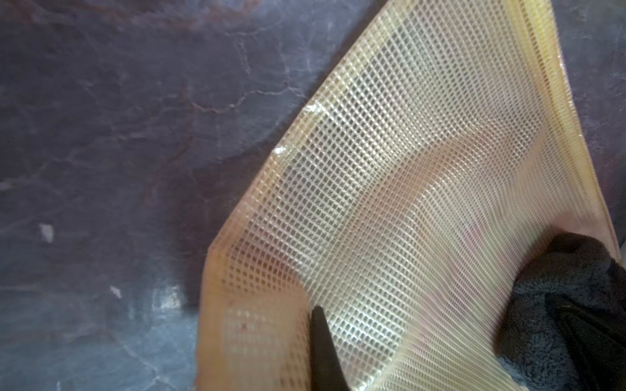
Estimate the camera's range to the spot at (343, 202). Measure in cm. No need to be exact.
10
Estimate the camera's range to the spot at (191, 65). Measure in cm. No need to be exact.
8
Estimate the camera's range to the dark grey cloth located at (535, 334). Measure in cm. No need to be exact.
16
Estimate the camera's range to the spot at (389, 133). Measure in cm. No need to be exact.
10
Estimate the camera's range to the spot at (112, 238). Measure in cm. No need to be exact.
8
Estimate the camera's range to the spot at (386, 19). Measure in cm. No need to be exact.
9
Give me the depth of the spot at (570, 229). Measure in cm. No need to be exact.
18
